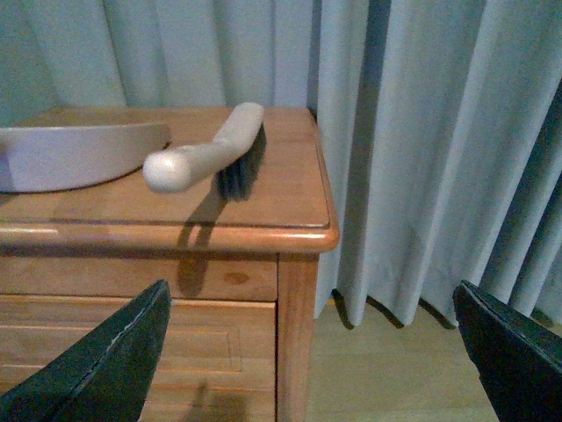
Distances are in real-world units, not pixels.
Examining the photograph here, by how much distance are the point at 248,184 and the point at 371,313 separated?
76.9 centimetres

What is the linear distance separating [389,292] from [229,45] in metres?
0.672

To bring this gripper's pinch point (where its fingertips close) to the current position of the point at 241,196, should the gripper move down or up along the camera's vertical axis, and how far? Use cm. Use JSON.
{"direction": "up", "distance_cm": 4.0}

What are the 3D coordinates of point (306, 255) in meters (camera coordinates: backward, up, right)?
(-0.325, -0.038, 0.024)

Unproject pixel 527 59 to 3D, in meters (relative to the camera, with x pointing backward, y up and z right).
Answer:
(-0.573, 0.257, 0.407)

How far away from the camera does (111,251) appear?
0.324 metres

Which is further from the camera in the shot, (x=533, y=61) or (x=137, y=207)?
(x=533, y=61)

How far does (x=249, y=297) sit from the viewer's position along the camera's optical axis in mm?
356

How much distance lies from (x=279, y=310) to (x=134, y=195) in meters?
0.187

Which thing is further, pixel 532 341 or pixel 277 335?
pixel 277 335

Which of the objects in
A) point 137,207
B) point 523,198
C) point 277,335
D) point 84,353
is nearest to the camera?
point 84,353

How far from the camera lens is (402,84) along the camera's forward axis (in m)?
0.595

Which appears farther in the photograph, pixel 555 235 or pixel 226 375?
pixel 555 235

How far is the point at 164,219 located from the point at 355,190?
498mm

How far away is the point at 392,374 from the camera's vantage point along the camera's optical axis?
82.6 cm

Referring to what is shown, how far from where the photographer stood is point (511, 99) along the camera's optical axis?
61.2cm

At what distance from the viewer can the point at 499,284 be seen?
800mm

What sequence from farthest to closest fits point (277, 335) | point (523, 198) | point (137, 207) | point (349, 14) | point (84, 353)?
point (523, 198)
point (349, 14)
point (277, 335)
point (137, 207)
point (84, 353)

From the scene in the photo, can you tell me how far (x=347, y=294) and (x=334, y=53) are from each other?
55.7 cm

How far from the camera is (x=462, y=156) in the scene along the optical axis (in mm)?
670

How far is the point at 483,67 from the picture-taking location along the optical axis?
0.553m

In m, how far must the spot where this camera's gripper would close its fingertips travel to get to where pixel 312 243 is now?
0.199

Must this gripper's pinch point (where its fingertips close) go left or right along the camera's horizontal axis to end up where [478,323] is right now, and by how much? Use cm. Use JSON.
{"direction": "right", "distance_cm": 4.3}

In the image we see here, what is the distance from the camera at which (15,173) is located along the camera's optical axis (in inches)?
12.71

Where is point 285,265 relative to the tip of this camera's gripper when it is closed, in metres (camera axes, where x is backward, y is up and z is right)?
(-0.233, -0.025, -0.004)

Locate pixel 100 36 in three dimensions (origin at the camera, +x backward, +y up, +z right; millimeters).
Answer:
(-589, 303, -307)

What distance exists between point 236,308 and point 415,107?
1.646 feet
